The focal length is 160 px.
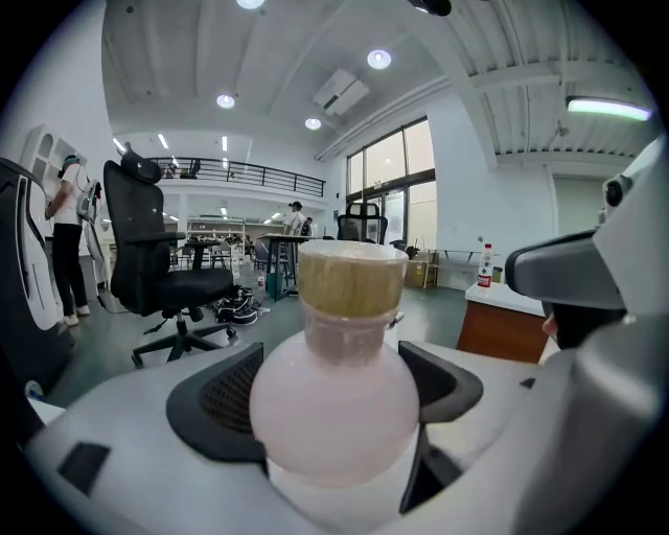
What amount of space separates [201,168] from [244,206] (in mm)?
2204

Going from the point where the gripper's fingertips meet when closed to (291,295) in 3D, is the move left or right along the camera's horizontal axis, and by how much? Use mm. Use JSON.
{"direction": "left", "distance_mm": 564}

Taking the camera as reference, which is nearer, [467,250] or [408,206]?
[467,250]

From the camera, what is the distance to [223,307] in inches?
48.51

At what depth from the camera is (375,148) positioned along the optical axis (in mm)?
4737

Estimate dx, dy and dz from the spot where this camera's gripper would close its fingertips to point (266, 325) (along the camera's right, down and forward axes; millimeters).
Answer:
(-564, 432, 1098)

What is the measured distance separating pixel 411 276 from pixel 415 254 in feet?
2.124

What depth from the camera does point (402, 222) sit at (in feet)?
14.063

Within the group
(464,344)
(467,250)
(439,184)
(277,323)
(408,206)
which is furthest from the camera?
(408,206)

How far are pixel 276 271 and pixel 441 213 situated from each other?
11.420ft

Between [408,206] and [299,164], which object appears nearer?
[408,206]

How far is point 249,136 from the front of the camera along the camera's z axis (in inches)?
176.60

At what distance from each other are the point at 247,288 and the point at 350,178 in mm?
5937

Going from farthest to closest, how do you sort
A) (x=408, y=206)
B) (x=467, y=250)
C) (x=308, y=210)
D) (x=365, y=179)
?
(x=308, y=210) > (x=365, y=179) > (x=408, y=206) > (x=467, y=250)

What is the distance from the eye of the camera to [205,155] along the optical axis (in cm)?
427.3

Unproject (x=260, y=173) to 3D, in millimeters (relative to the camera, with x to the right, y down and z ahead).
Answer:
(-2764, -3574, 5211)

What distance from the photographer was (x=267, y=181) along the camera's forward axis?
512.1cm

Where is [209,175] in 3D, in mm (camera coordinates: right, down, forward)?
(-4150, -3107, 4044)

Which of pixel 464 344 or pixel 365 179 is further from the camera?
pixel 365 179

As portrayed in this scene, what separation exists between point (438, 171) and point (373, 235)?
3.034 metres

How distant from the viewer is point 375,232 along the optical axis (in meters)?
1.589

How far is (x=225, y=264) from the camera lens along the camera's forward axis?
13.551 ft

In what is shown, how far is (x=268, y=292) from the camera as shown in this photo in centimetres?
202.7

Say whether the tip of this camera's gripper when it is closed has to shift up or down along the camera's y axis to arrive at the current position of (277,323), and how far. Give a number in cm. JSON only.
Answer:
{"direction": "down", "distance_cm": 42.9}

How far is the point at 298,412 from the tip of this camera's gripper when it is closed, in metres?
0.059

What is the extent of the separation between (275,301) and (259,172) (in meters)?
5.674

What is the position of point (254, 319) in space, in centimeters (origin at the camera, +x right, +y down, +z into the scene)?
(-69.4, 46.1, 127.3)
